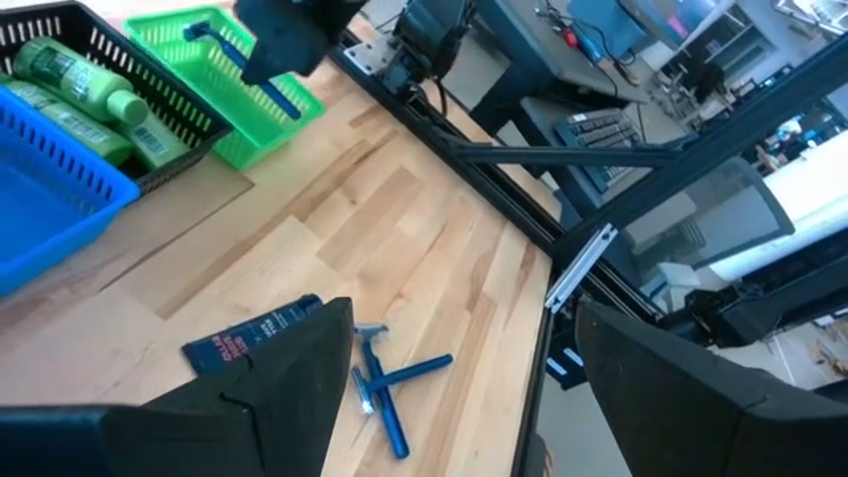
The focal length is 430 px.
quick one: wrist camera frame, up or down for the fingers to point at the black basket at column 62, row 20 Up.
From where this photo was taken, how far away is the bright green bottle at column 86, row 85? No need to be exact. Around 0.31 m.
How far is the dark blue DSC packet from the end effector fingertips? No need to be exact. Around 0.26 m.
In the gripper's frame of reference, is the bright green bottle at column 86, row 85 up or down from the jaws' axis, and how much? No need to be exact. Up 0.06 m.
